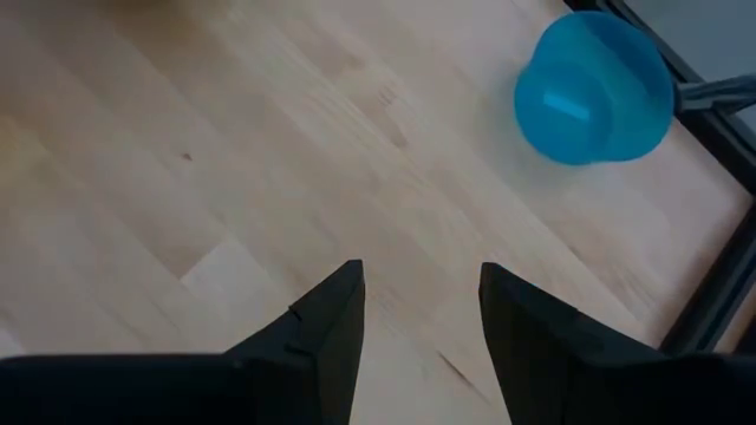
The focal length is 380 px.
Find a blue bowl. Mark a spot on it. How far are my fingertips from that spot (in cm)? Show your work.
Where the fingertips would meet: at (416, 279), depth ≈ 10.9 cm
Blue bowl: at (587, 87), depth ≈ 32.8 cm
Forward = object depth - fingertip depth = 32.8 - 10.9 = 21.9 cm
Right of the fingertips ≈ 16.9 cm
Down from the fingertips ≈ -12.7 cm
Distance = √(forward² + right² + down²) = √(21.9² + 16.9² + (-12.7)²) = 30.4 cm
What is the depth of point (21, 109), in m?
0.252
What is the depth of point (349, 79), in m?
0.298
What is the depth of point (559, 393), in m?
0.064
